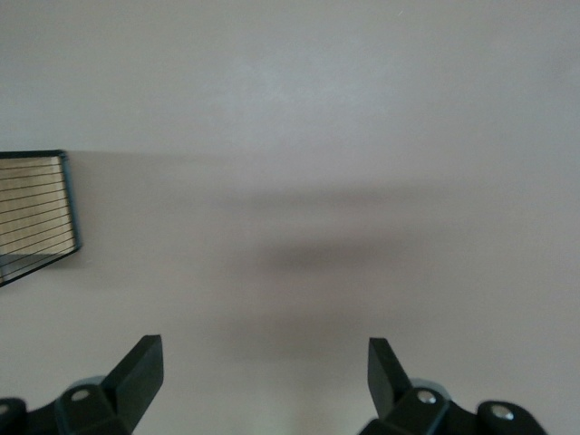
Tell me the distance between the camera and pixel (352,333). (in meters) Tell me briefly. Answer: Pixel (352,333) lies at roughly 0.569m from the camera.
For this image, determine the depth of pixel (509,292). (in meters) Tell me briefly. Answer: The photo places pixel (509,292) at a depth of 0.539m.
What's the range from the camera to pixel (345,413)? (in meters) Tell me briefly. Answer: The depth of pixel (345,413) is 0.605m.
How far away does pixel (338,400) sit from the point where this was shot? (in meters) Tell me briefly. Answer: The z-distance from the camera to pixel (338,400) is 0.600m.
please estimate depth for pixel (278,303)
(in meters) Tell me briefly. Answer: The scene depth at pixel (278,303) is 0.563m.
